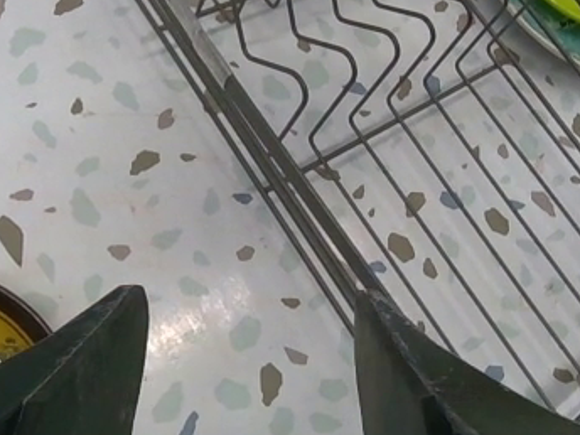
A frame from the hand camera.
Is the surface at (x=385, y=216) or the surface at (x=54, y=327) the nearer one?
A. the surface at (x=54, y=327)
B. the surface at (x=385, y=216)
A
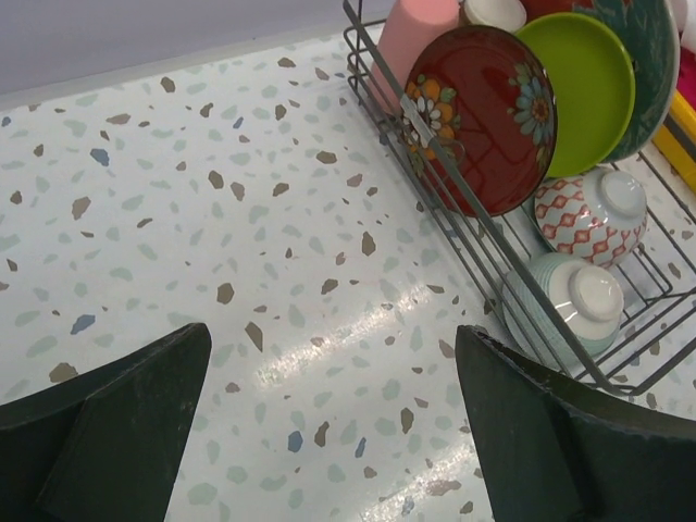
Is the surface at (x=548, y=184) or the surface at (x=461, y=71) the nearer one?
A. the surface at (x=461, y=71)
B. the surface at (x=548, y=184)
A
